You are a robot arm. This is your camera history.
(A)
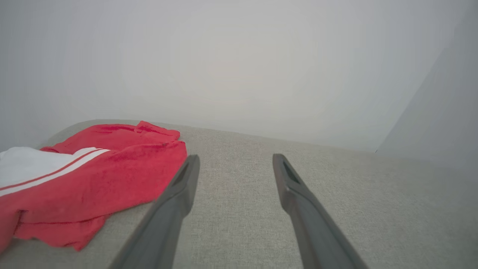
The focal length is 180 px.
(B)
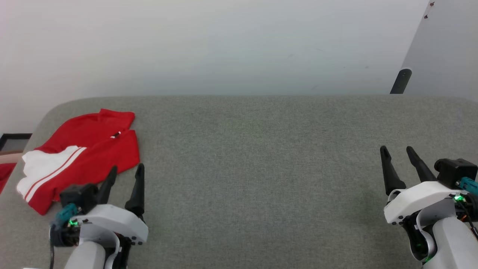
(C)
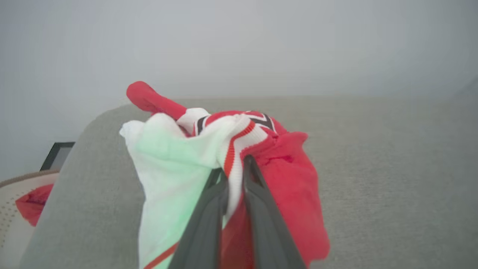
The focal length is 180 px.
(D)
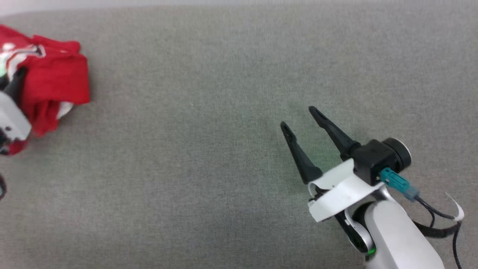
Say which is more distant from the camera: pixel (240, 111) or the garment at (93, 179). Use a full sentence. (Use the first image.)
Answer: For pixel (240, 111) versus the garment at (93, 179), the deeper object is pixel (240, 111).
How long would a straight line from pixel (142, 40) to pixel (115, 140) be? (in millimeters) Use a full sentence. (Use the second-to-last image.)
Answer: A straight line from pixel (142, 40) to pixel (115, 140) would be 212 mm long.
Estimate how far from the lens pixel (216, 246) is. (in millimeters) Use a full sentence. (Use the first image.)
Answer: The depth of pixel (216, 246) is 204 mm.
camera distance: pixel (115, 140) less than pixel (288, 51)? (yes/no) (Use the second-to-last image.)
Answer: Yes.
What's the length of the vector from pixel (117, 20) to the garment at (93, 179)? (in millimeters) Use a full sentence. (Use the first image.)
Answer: The direct distance between pixel (117, 20) and the garment at (93, 179) works out to 434 mm.
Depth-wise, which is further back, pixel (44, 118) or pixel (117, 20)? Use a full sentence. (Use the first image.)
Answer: Between pixel (44, 118) and pixel (117, 20), the one lying at greater depth is pixel (44, 118).
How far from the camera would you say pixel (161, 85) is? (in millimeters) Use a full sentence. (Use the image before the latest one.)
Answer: The depth of pixel (161, 85) is 447 mm.
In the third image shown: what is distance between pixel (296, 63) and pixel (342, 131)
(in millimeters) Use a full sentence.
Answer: Taking depth into account, pixel (296, 63) and pixel (342, 131) are 199 mm apart.
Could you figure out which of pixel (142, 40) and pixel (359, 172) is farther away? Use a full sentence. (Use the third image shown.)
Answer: Of pixel (142, 40) and pixel (359, 172), the one with the larger depth is pixel (142, 40).
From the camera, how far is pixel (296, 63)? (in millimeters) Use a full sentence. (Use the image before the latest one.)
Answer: The distance from the camera to pixel (296, 63) is 403 mm.
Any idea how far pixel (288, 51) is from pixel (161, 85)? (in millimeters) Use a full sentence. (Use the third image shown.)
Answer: The Euclidean distance from pixel (288, 51) to pixel (161, 85) measures 306 mm.
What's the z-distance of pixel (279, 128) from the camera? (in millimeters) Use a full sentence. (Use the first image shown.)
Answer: The scene depth at pixel (279, 128) is 635 mm.
